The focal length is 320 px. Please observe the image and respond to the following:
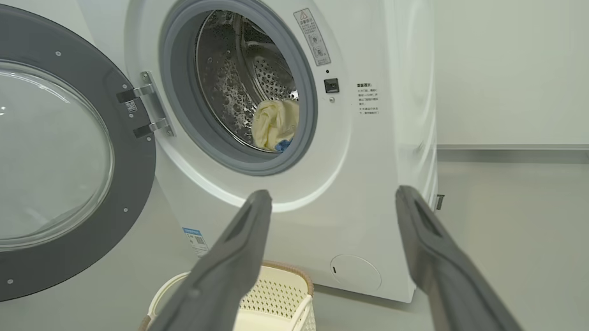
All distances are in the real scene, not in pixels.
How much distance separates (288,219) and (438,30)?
0.723m

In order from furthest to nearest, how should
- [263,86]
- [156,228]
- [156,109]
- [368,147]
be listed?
[156,228] > [263,86] > [156,109] > [368,147]

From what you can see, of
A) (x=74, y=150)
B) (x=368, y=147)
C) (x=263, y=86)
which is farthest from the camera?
(x=263, y=86)

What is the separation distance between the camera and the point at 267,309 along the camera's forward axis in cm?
65.3

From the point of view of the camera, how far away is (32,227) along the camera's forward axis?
522 mm

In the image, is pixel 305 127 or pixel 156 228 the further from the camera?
pixel 156 228

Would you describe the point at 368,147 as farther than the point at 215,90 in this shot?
No

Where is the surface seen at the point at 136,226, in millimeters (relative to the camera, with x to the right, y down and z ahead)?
(-559, 216, 1199)

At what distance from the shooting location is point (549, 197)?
784 millimetres

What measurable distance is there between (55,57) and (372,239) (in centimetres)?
58.7

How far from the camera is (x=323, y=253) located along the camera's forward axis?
24.69 inches

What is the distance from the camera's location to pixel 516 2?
2.512ft

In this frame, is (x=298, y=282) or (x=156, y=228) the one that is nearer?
(x=298, y=282)

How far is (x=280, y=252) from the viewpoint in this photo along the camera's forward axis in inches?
27.42

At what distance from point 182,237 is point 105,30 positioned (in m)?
0.658

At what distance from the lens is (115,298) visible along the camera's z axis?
34.38 inches

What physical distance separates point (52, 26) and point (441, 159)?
3.616 feet

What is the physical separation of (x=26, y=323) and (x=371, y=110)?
40.46 inches

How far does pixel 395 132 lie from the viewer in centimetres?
43.1

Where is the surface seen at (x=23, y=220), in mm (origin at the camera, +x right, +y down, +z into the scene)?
(-406, 82, 513)

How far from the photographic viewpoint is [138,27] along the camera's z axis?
0.582 meters

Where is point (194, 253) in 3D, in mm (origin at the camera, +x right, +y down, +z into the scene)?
(-285, 254, 957)

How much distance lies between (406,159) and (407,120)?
62mm
